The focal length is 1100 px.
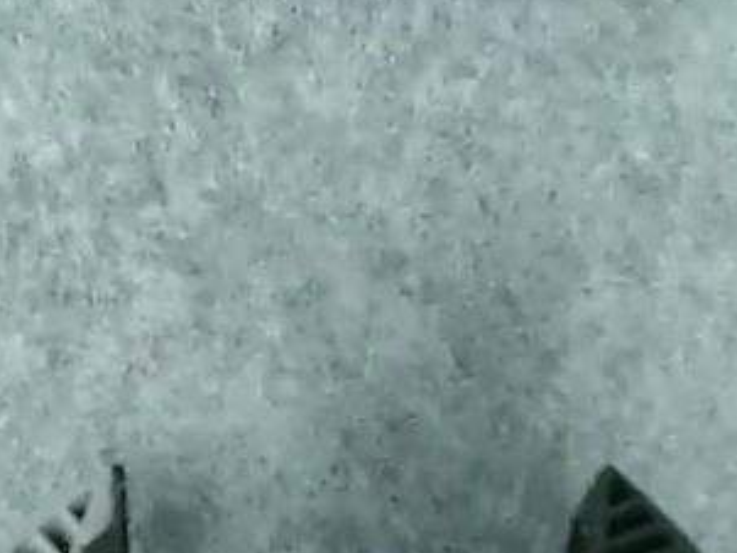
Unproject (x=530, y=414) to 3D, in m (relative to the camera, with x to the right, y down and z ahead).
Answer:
(0.022, 0.019, 0.155)

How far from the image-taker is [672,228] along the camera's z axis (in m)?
0.16

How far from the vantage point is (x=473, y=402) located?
152mm

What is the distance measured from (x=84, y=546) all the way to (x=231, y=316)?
41 mm

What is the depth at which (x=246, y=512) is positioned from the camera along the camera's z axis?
0.14 m

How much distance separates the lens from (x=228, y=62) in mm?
142

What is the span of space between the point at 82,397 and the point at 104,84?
0.127 ft

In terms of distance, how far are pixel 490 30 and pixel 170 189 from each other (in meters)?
0.05

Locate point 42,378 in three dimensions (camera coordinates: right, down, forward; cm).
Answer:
(-4.0, 1.2, 13.1)

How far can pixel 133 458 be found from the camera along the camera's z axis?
134 mm

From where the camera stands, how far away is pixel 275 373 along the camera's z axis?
142 mm

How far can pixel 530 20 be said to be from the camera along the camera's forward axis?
0.16 m

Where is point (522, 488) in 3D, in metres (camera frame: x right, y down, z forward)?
(0.021, 0.029, 0.154)

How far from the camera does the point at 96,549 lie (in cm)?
10.9

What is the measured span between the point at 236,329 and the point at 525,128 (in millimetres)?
49

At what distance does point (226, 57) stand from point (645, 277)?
0.07 metres

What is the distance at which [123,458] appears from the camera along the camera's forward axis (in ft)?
0.44
